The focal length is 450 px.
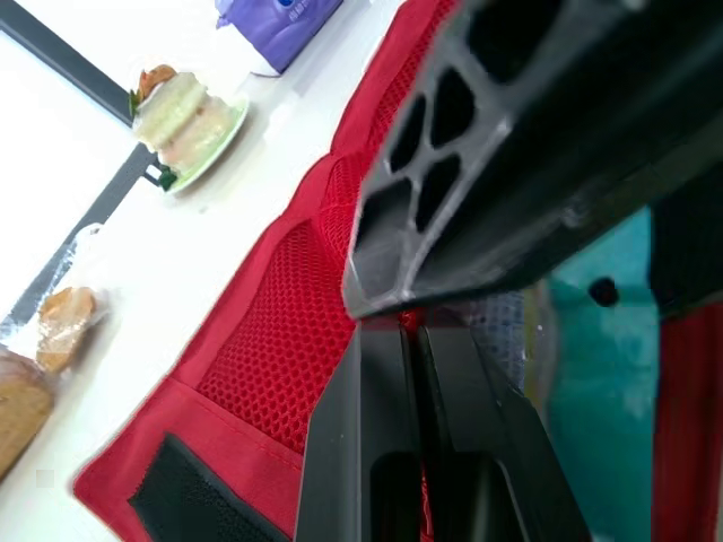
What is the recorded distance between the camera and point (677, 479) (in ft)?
0.260

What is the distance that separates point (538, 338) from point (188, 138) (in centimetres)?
37.2

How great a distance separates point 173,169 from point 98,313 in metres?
0.142

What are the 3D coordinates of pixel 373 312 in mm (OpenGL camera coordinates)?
(2, -8, -83)

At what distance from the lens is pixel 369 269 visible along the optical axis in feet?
0.269

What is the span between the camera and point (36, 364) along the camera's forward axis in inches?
12.77

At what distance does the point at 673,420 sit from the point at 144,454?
0.547 feet

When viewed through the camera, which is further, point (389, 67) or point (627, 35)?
point (389, 67)

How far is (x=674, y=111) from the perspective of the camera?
0.046 metres

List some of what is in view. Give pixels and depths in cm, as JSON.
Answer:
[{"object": "teal packet", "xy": [589, 349], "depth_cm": 8.8}]

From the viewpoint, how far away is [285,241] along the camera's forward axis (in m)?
0.187

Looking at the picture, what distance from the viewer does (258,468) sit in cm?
12.4

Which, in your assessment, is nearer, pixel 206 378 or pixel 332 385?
pixel 332 385

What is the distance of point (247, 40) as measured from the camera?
1.338 feet

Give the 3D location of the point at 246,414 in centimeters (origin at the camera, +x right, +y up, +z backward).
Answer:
(-3.8, -4.6, -14.3)

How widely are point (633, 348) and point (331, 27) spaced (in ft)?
1.334

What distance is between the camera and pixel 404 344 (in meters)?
0.074

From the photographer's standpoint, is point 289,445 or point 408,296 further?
point 289,445
